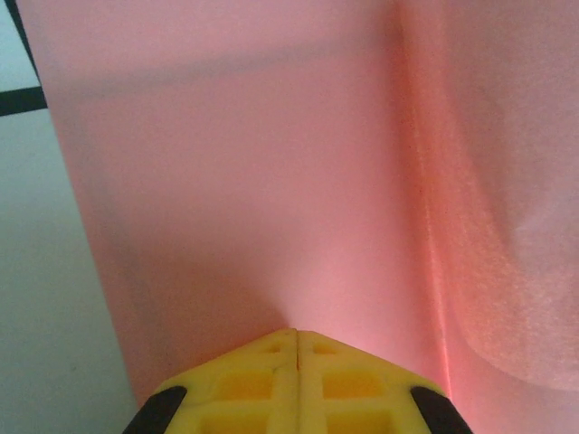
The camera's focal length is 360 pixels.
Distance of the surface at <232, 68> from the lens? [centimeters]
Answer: 8.4
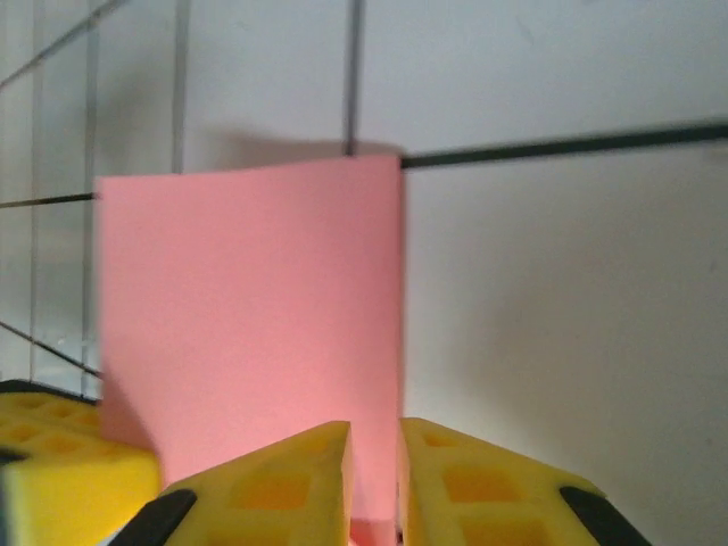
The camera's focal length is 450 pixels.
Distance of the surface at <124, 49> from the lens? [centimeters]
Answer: 22.5
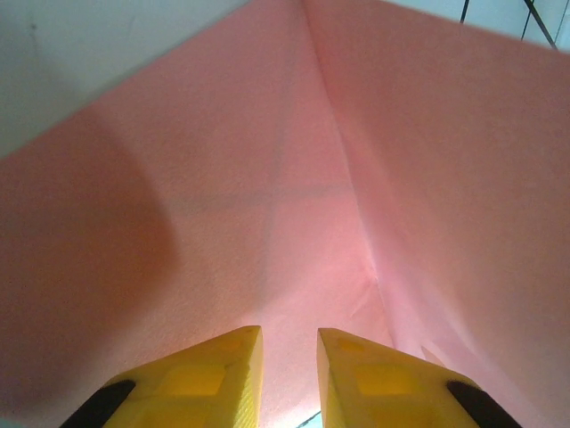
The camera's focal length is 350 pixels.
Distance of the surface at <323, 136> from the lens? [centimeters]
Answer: 10.1
